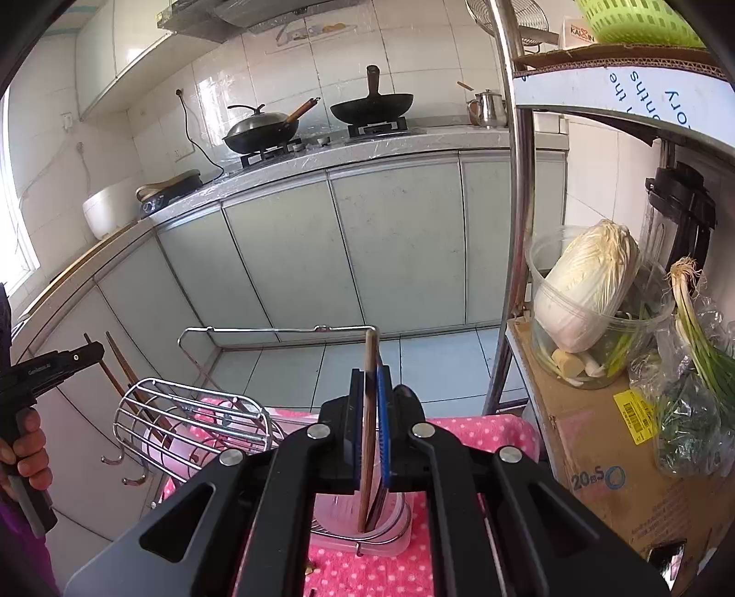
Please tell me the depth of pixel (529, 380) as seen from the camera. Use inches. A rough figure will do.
Approximately 14 inches.
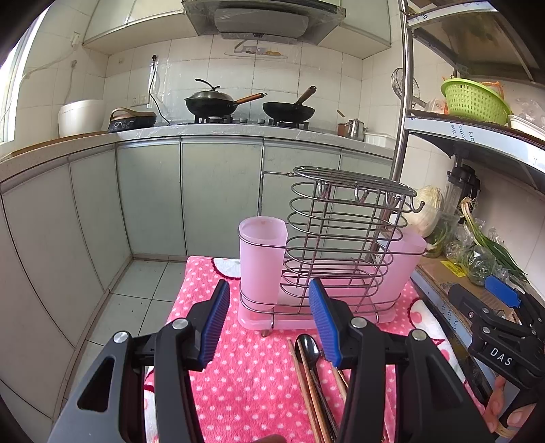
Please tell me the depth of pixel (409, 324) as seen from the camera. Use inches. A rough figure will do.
Approximately 12 inches.
